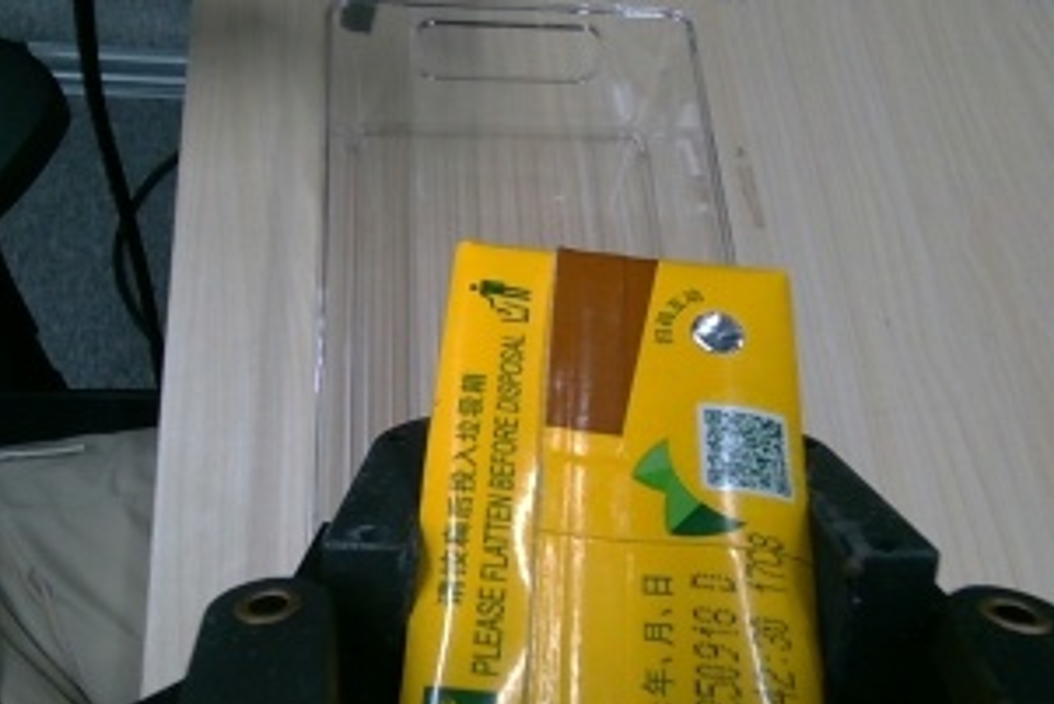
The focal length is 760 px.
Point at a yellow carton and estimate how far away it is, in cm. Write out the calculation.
Pixel: (614, 695)
Opposite edges: (425, 540), (807, 546)
Apparent span = √((807 - 425)² + (546 - 540)²) = 382 px
Actual span ≈ 3.9 cm
Distance from the camera = focal length · actual span / apparent span = 760 · 3.9 / 382 = 7.8 cm
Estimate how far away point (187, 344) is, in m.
0.337
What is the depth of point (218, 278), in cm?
35.0
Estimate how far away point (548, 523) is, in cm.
7.8
